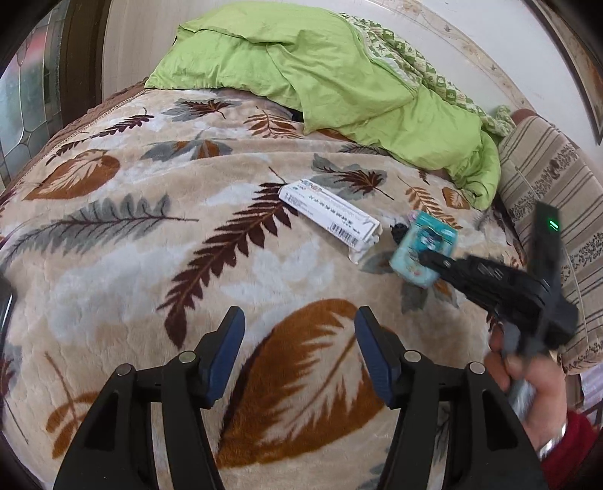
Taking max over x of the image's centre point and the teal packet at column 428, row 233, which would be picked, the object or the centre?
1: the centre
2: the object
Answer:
2
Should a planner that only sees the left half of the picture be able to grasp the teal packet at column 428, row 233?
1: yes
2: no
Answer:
2
